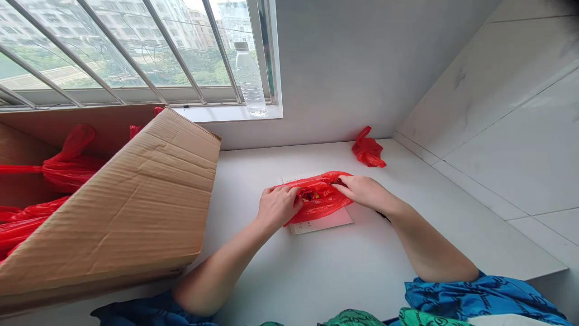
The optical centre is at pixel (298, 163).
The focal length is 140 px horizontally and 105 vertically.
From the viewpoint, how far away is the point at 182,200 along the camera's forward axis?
0.791ft

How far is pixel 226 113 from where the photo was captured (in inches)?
23.47

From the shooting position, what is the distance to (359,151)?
546 millimetres

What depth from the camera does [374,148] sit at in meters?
0.570

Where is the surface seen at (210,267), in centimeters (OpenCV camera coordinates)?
(-13.8, 21.6, 22.3)

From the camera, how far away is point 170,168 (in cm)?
25.3

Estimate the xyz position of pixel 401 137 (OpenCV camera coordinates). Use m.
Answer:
(0.467, -0.154, 0.646)

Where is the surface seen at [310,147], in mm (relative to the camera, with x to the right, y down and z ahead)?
(54, -92, 659)

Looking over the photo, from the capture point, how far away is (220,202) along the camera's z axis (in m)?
0.527

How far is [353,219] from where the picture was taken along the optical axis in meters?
0.366

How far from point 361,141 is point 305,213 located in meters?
0.436

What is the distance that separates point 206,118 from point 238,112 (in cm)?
14.1

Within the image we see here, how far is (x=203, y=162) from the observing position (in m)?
0.328

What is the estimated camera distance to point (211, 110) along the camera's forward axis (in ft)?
1.861

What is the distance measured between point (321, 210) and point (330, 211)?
2.3 centimetres

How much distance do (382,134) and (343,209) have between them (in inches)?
21.02
